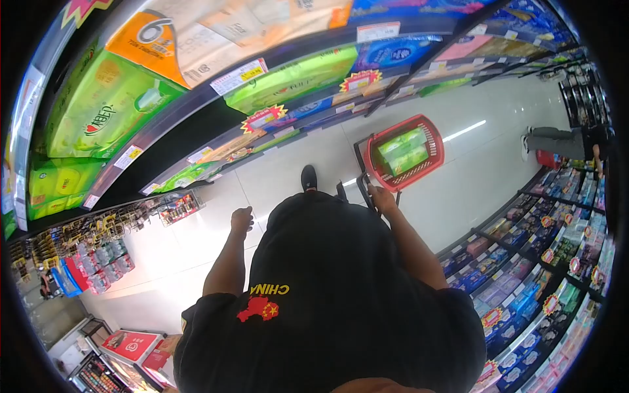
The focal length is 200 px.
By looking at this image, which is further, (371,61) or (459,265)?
(459,265)

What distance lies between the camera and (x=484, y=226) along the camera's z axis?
1.352m

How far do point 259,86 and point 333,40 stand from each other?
0.180 meters

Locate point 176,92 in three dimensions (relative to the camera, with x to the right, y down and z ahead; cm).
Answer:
(-22.1, -16.6, 24.4)

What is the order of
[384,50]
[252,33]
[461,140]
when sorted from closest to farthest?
[252,33] → [384,50] → [461,140]

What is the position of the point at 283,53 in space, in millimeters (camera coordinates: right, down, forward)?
(-48, -234, 273)

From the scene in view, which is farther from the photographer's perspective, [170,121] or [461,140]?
[461,140]

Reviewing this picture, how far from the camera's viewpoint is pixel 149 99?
215 millimetres

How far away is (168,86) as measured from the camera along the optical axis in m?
0.219

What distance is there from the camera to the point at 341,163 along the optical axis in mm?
1381

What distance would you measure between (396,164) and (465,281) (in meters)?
0.948

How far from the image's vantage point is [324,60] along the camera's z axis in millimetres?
356

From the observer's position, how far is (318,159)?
1.313m

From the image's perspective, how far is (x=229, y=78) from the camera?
0.276 meters

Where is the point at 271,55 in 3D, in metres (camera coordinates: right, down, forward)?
(-0.067, -0.225, 0.266)

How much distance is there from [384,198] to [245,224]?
16.63 inches

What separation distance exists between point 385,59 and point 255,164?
1.027 meters

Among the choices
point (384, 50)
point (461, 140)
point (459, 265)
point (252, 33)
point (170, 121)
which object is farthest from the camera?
point (461, 140)

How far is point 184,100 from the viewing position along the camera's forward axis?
27.2 cm

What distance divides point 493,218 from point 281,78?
2.135 m

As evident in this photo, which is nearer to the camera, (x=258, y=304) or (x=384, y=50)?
(x=258, y=304)

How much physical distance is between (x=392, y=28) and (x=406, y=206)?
4.790ft

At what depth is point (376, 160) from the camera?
1153 mm
